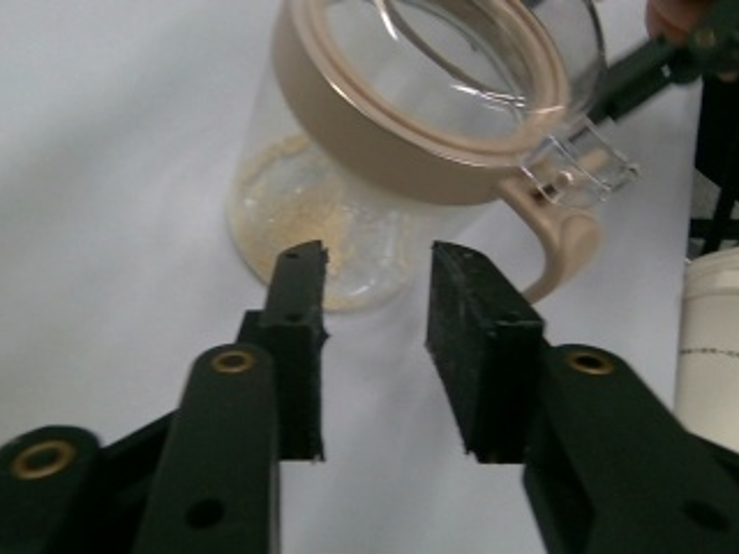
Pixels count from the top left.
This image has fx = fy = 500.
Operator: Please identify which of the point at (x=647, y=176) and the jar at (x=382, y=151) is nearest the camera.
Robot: the jar at (x=382, y=151)
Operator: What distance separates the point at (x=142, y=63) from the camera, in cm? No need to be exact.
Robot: 20 cm
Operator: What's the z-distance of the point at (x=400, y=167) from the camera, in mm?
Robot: 122 mm
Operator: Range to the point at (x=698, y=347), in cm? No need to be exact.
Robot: 25 cm
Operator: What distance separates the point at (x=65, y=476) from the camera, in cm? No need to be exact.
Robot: 5 cm
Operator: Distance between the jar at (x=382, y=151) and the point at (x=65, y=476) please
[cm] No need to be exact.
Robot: 9 cm
